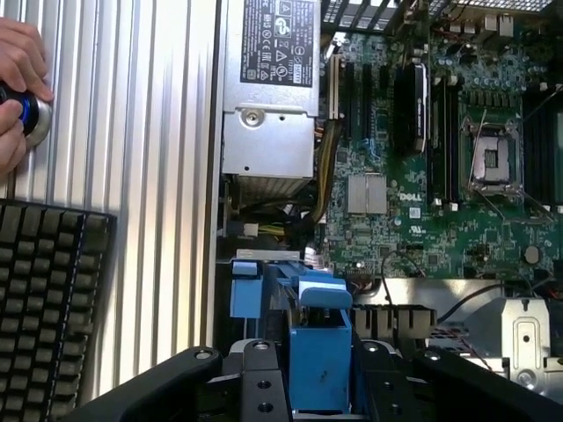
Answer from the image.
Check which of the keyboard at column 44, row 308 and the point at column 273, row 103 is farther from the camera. That's the keyboard at column 44, row 308.
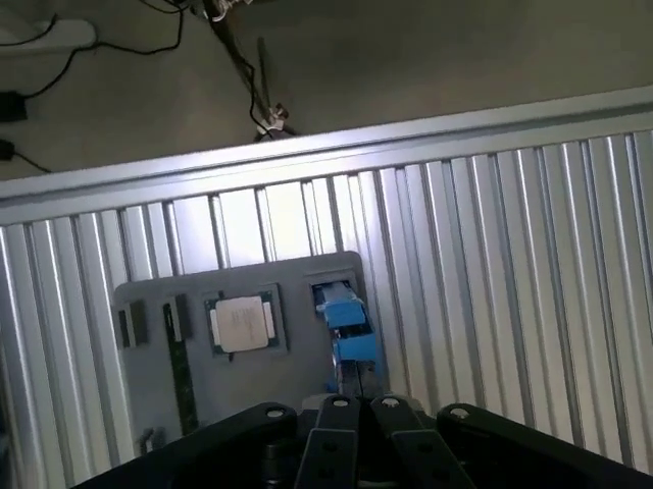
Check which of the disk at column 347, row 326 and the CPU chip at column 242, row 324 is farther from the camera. That's the CPU chip.
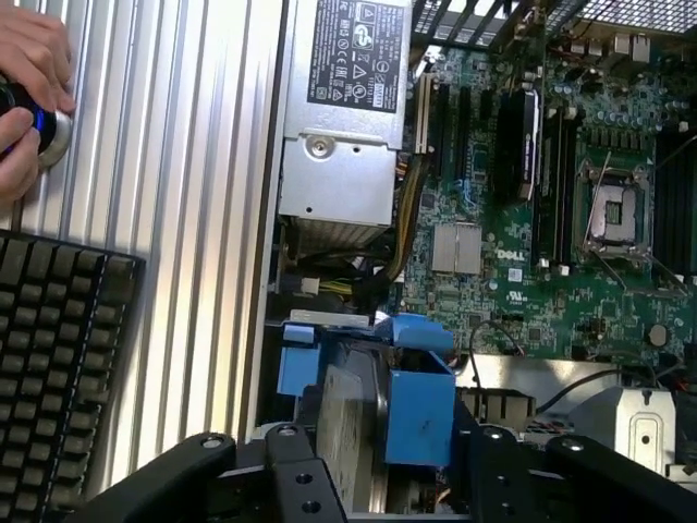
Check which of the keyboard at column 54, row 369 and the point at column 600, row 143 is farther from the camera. That's the point at column 600, row 143.
